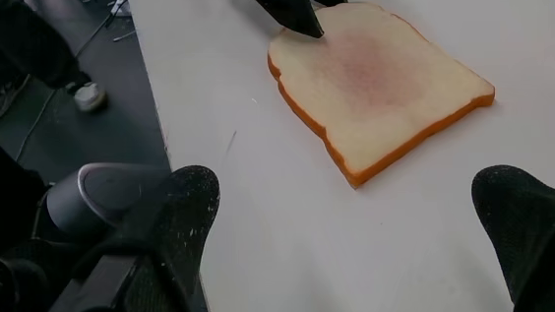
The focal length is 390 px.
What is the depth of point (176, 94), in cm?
27.8
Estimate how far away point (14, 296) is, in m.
0.296
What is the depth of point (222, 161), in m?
0.243
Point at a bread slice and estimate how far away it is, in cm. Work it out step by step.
Pixel: (371, 86)
Edges: (302, 119), (428, 41)
Apparent size = √((428 - 302)² + (119 - 41)²) = 148 px
Physical size ≈ 10.0 cm
Distance from the camera = focal length × physical size / apparent size = 390 × 10.0 / 148 = 26.4 cm
